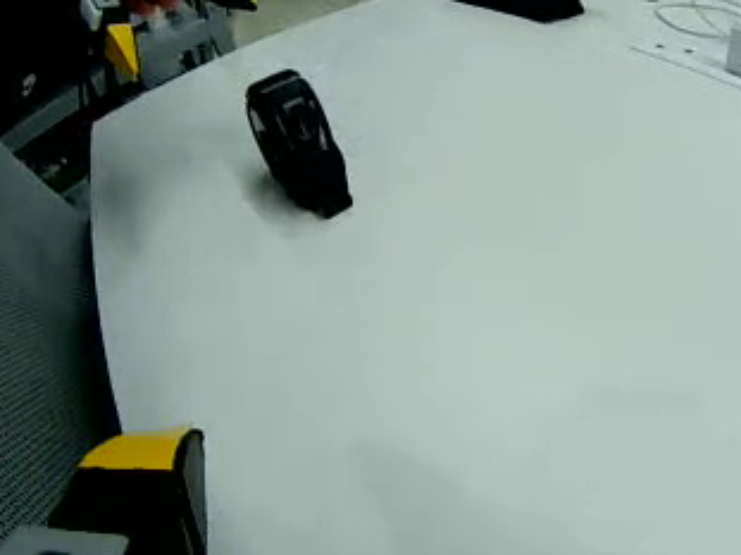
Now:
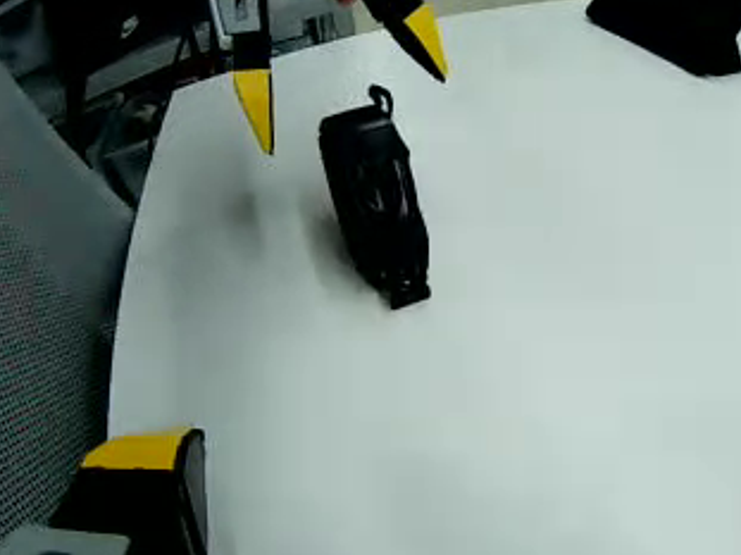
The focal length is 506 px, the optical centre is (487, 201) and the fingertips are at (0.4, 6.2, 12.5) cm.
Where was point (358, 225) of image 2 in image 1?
[288, 159]
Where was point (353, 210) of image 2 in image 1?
[283, 146]
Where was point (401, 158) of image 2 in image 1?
[314, 100]
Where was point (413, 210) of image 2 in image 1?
[329, 141]
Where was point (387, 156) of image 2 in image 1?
[303, 98]
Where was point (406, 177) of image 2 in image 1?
[320, 113]
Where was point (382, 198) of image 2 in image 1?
[306, 129]
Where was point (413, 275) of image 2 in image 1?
[336, 190]
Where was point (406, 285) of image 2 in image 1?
[332, 200]
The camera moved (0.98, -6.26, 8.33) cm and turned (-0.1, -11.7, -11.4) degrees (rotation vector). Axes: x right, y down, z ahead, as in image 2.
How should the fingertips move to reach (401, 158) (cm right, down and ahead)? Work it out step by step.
Same point in image 1: (314, 100)
Lens distortion: too large to triangulate
Depth ≈ 26.4 cm
Right of the camera = (x - centre x) × depth / focal length = (401 - 487) × 26.4 / 506 = -4.5 cm
Down from the camera = (y - centre y) × depth / focal length = (158 - 201) × 26.4 / 506 = -2.2 cm
Offset = (right, down, depth) - fingertips = (-4.5, -2.2, 26.4) - (0.4, 6.2, 12.5) = (-4.9, -8.4, 13.9) cm
Would the fingertips close on that exact spot? no
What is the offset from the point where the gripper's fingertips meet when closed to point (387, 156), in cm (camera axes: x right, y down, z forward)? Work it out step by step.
Same point in image 1: (303, 98)
Lens distortion: too large to triangulate
Depth ≈ 26.0 cm
Right of the camera = (x - centre x) × depth / focal length = (387 - 487) × 26.0 / 506 = -5.1 cm
Down from the camera = (y - centre y) × depth / focal length = (156 - 201) × 26.0 / 506 = -2.3 cm
Offset = (right, down, depth) - fingertips = (-5.1, -2.3, 26.0) - (0.4, 6.2, 12.5) = (-5.5, -8.5, 13.5) cm
Would the fingertips close on that exact spot? no
